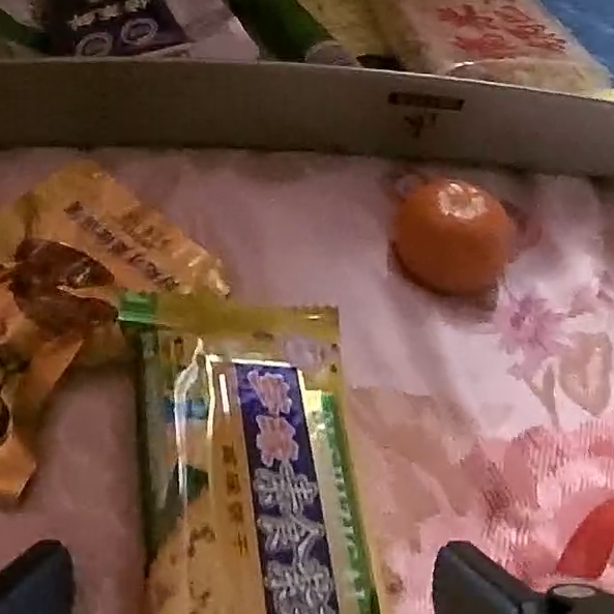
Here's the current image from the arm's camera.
1. For the small orange at (454, 233) to be deleted by the crop, which half of the frame should be trimmed off, right or left?
Right.
2. A bar sliding in from the left side of the image would reach which one last, the small orange at (454, 233) or the green tube?
The small orange.
3. Going by the picture, should the crumpled yellow wrapper be shifted right or left to make it more off-centre?
Left.
4. Is the crumpled yellow wrapper closest to the left or right edge of the photo?
Left.
5. If the yellow-green snack packet at (260, 542) and the green tube swapped places, would the yellow-green snack packet at (260, 542) end up closer to the camera than it is now?
No.
